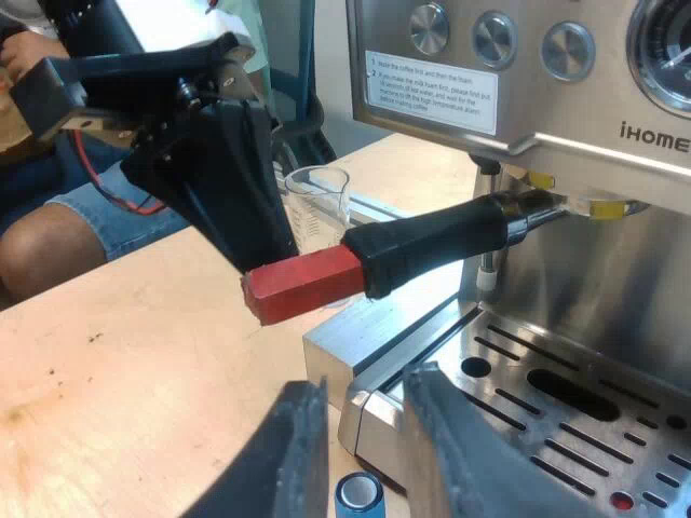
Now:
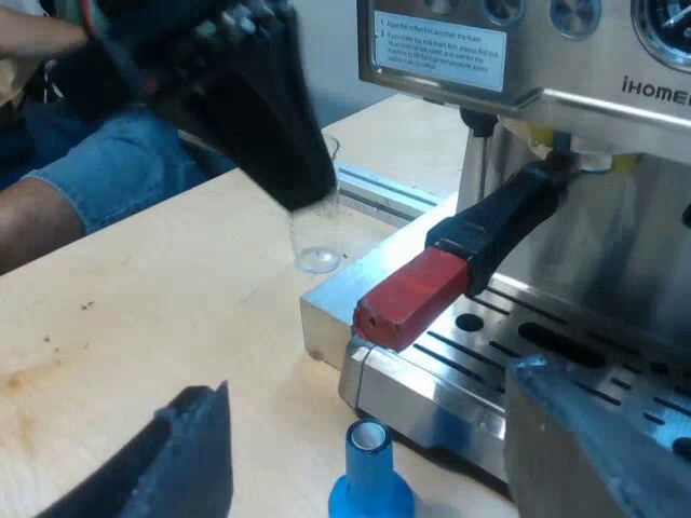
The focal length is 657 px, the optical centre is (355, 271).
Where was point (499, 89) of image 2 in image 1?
[492, 132]
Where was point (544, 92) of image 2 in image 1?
[536, 136]
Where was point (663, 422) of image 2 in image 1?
[678, 484]
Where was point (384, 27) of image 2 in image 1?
[376, 67]
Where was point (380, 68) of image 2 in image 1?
[373, 108]
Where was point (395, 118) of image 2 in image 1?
[416, 147]
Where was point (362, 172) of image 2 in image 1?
[376, 202]
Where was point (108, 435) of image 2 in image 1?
[103, 475]
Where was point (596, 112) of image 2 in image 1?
[592, 159]
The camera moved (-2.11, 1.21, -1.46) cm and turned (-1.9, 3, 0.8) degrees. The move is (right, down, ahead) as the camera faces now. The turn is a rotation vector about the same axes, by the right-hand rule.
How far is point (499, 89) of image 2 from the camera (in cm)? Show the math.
Same point in image 1: (492, 132)
Lens distortion: small
Corrected for the turn = (492, 132) rotated by (1.9, -3, -0.8) degrees = (455, 109)
Disparity in x = 455 - 499 = -44 px
Pixels from centre = 455 - 355 = 100 px
Depth = (focal length · move right - pixels from centre · move ahead) / disparity = (657 · (-2.11) - 100 · (-1.46)) / (-44) = (-1386.27 - (-146)) / (-44) = -1240.27 / (-44) = 28.2 cm
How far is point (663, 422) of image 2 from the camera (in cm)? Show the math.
Same point in image 1: (678, 484)
Lens distortion: small
Corrected for the turn = (678, 484) rotated by (1.9, -3, -0.8) degrees = (636, 451)
Disparity in y = 451 - 422 = 29 px
Pixels from centre = 451 - 271 = 180 px
Depth = (focal length · move down - pixels from centre · move ahead) / disparity = (657 · 1.21 - 180 · (-1.46)) / 29 = (794.97 - (-262.8)) / 29 = 1057.77 / 29 = 36.5 cm
